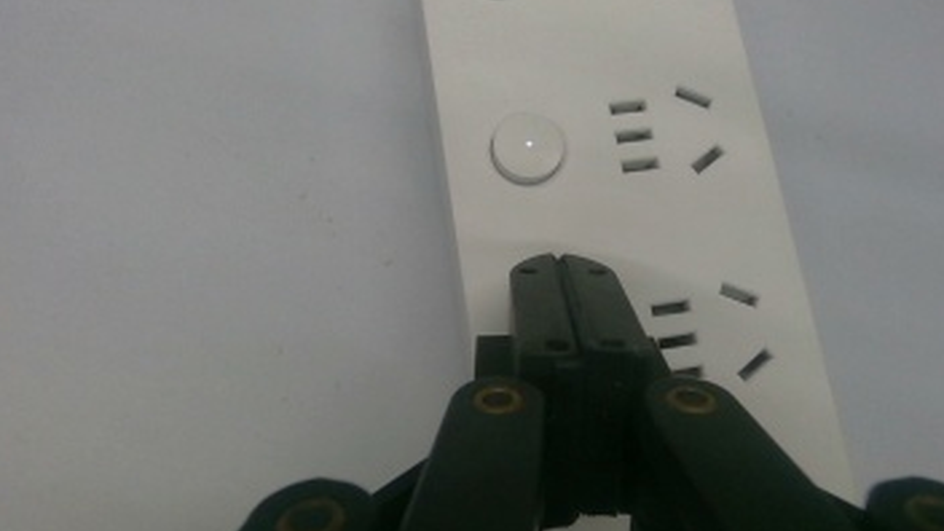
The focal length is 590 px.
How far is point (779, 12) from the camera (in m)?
0.168
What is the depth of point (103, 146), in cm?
14.7
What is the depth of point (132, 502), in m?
0.130
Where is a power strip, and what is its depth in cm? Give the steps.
Position in the image: (610, 162)
Opposite edges: (461, 265), (776, 186)
Span in pixels = sqrt((776 - 461)^2 + (265 - 186)^2) = 325 px
True span: about 6.8 cm
Depth = focal length * true span / span in pixels = 590 * 6.8 / 325 = 12.3 cm
